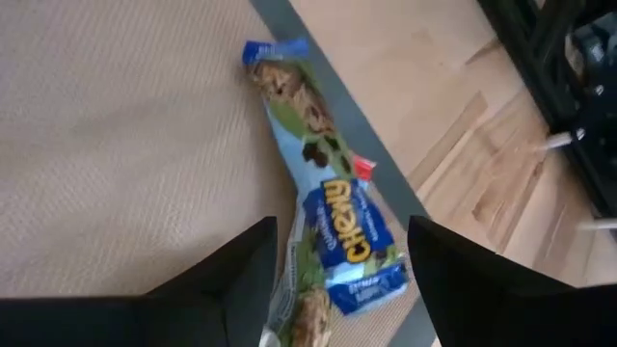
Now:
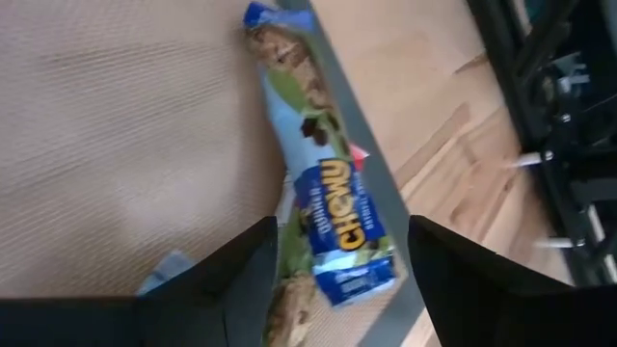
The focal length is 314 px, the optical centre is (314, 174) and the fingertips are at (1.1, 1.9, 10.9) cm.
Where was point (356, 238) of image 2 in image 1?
[363, 250]
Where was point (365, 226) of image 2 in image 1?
[372, 238]
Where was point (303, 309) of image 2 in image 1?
[322, 320]
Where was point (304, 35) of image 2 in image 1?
[299, 62]
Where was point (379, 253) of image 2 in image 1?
[387, 261]
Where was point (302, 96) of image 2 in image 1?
[301, 123]
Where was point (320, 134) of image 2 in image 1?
[321, 156]
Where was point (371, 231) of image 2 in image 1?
[376, 242]
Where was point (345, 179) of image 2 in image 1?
[347, 197]
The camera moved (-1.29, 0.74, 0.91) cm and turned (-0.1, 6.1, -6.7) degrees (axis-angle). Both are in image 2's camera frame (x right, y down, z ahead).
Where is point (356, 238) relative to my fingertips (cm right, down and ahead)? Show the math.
Same point in image 1: (363, 250)
Lens distortion: small
With the camera's turn undone = (363, 250) rotated by (0.1, -6.1, 6.7) degrees = (320, 252)
Parallax in x = 320 - 356 = -36 px
Pixels from centre = 320 - 314 = 6 px
Depth = (focal length * move right - pixels from centre * move ahead) / parallax = (314 * (-1.29) - 6 * 0.91) / (-36) = (-405.06 - 5.46) / (-36) = -410.52 / (-36) = 11.4 cm
Right of the camera = (x - centre x) * depth / focal length = (356 - 314) * 11.4 / 314 = 1.5 cm
Down from the camera = (y - centre y) * depth / focal length = (238 - 174) * 11.4 / 314 = 2.3 cm
Offset = (right, down, depth) - fingertips = (1.5, 2.3, 11.4) - (1.1, 1.9, 10.9) = (0.4, 0.4, 0.5) cm
Between the fingers? yes
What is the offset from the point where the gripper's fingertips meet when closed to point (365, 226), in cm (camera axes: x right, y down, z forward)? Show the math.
Same point in image 1: (372, 238)
Lens distortion: small
With the camera's turn undone = (372, 238) rotated by (0.1, -6.1, 6.7) degrees = (330, 241)
Parallax in x = 330 - 365 = -35 px
Pixels from centre = 330 - 314 = 16 px
Depth = (focal length * move right - pixels from centre * move ahead) / parallax = (314 * (-1.29) - 16 * 0.91) / (-35) = (-405.06 - 14.56) / (-35) = -419.62 / (-35) = 12.0 cm
Right of the camera = (x - centre x) * depth / focal length = (365 - 314) * 12.0 / 314 = 1.9 cm
Down from the camera = (y - centre y) * depth / focal length = (226 - 174) * 12.0 / 314 = 2.0 cm
Offset = (right, down, depth) - fingertips = (1.9, 2.0, 12.0) - (1.1, 1.9, 10.9) = (0.8, 0.1, 1.1) cm
Between the fingers? maybe
